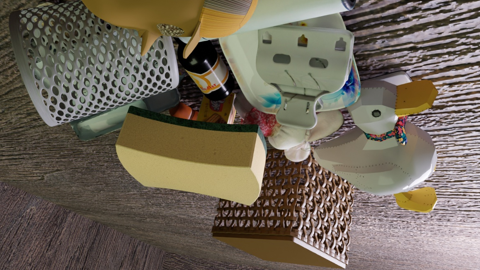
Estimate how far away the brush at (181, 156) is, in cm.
68.5
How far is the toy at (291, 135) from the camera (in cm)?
71.9
